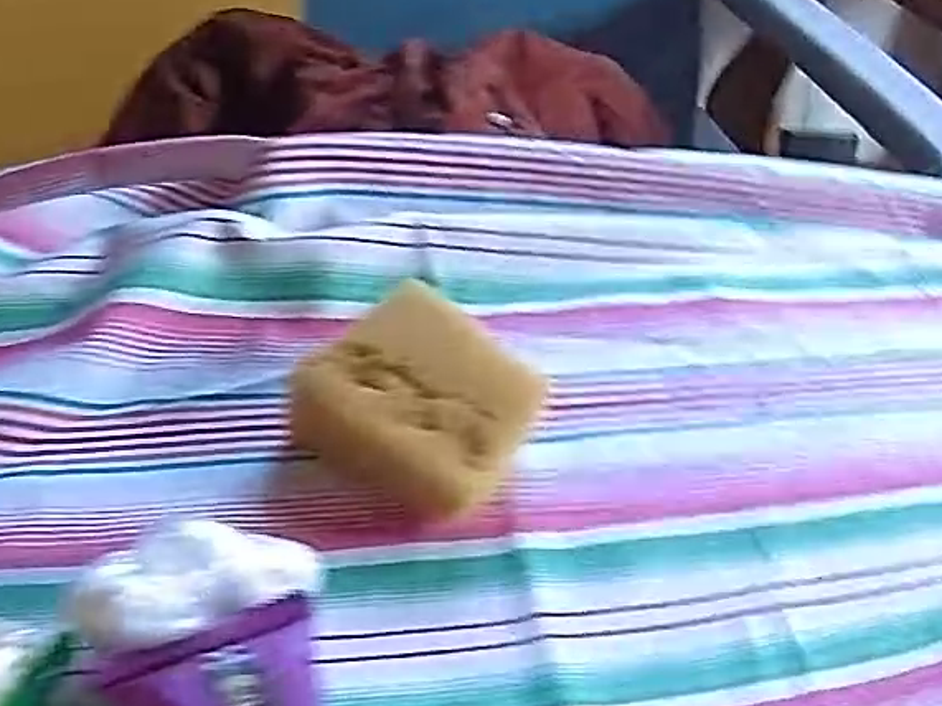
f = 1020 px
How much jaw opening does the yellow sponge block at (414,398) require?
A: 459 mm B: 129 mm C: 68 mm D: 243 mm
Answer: C
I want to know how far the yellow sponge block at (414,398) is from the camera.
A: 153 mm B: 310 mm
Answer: B
